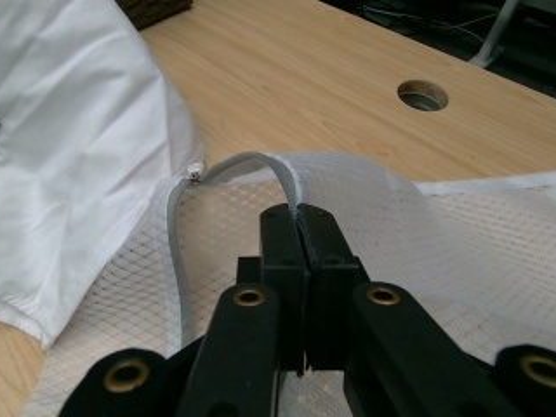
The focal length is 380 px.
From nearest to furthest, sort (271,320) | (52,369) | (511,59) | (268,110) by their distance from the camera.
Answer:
(271,320) < (52,369) < (268,110) < (511,59)

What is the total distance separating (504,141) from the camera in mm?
342

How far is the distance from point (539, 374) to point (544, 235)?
0.877ft

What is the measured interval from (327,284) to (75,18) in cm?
26.6

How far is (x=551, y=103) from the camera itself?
0.377 m

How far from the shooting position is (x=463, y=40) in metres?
1.635

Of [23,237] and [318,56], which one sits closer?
[23,237]

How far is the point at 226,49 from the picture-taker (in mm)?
410

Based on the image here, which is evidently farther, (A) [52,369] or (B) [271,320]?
(A) [52,369]

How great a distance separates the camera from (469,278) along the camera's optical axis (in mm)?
253

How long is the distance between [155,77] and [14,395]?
0.211m

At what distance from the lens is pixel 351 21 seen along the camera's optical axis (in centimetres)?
45.6

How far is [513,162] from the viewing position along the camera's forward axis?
0.327m

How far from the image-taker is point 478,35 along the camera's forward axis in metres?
1.651

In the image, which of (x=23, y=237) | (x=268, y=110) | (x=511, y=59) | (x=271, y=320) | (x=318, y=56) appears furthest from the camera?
(x=511, y=59)

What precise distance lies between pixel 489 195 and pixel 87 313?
29.5 cm

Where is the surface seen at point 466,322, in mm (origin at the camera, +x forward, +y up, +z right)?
(230, -68, 113)

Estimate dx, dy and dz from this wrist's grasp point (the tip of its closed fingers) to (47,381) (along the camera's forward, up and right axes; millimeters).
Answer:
(93, -91, -133)

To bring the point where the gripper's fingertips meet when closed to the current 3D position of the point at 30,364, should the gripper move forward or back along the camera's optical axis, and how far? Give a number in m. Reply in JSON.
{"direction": "forward", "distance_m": 0.099}

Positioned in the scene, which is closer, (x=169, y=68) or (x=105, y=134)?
(x=105, y=134)

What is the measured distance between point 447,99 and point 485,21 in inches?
67.39

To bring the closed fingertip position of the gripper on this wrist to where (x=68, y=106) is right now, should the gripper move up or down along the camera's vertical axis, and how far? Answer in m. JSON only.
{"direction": "up", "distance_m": 0.077}

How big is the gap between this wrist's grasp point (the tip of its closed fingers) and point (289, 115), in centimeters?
25.5

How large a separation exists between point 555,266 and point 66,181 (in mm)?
337

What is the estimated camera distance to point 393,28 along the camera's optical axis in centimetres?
168.4

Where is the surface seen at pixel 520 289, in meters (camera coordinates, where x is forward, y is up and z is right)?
(0.252, -0.053, 0.158)

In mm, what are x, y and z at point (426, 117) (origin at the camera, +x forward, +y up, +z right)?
(358, 85, 138)
